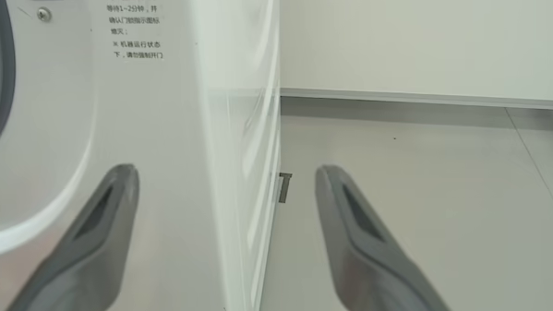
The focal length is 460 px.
How much is the distance from the spot at pixel (414,0) to the spot at pixel (24,26) (millimetres)? Number only.
665
How much is the distance from the spot at pixel (474,35) to the spot at pixel (463,297) (millimetres)? Number only.
437
How much is the distance from the spot at pixel (69,19) to the spot at pixel (537,154) (millimetres)? Number only.
859
Depth reading at the spot at pixel (24,26) (millimetres)? Number only.
251
depth of the spot at pixel (414,0)
Measure in millimetres. Number only.
777
